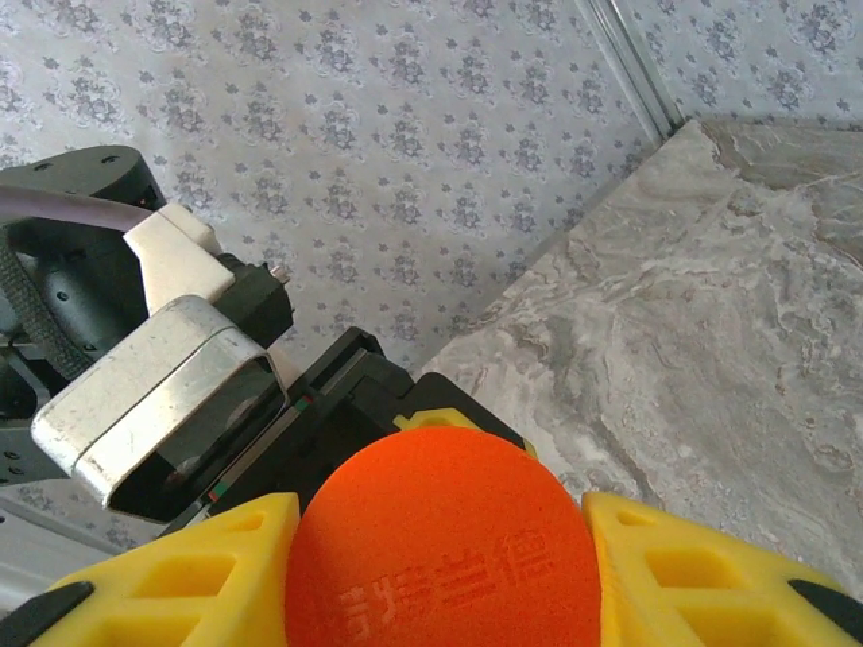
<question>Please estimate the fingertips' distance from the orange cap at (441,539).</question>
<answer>Roughly 0.014 m</answer>
